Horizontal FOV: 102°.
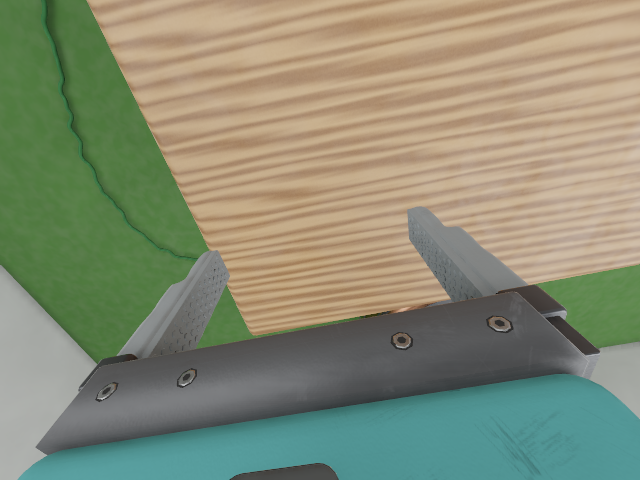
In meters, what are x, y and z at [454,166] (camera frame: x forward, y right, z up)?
(0.313, 0.163, 0.089)

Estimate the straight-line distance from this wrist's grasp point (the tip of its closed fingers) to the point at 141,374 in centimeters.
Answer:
10.2

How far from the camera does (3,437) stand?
3.590 feet

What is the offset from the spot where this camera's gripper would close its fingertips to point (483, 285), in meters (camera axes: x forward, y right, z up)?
(-0.070, 0.056, -0.012)

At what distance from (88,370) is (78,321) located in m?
0.335

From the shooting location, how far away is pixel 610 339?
62.21 inches

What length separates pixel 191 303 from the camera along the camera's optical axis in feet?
0.382

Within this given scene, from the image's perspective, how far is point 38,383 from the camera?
4.092 ft

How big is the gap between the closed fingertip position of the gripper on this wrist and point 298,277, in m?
0.238

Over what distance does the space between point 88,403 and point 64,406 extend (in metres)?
1.974

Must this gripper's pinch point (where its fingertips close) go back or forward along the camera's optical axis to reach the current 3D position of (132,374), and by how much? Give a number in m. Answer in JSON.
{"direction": "back", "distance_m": 0.087}

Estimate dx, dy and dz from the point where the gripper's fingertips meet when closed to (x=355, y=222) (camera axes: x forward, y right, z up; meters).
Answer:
(0.191, 0.051, 0.026)

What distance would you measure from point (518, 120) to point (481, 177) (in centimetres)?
6.8

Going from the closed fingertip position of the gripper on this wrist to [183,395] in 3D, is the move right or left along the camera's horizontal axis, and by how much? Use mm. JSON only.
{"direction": "left", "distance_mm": 26}

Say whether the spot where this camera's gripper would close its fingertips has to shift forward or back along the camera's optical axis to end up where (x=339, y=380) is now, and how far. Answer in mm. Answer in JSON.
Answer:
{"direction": "back", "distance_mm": 101}

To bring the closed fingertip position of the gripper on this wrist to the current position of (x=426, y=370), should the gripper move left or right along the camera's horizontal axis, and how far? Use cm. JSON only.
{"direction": "right", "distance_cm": 2.4}

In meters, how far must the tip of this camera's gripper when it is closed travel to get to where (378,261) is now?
0.240

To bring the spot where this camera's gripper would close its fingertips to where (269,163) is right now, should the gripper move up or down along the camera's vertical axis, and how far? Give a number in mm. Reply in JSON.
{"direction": "up", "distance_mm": 93}

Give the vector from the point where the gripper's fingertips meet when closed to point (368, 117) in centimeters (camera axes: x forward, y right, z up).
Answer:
(13.2, 5.7, 13.8)

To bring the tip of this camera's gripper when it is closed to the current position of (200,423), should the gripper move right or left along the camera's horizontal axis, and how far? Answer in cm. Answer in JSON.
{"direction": "left", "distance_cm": 2.0}
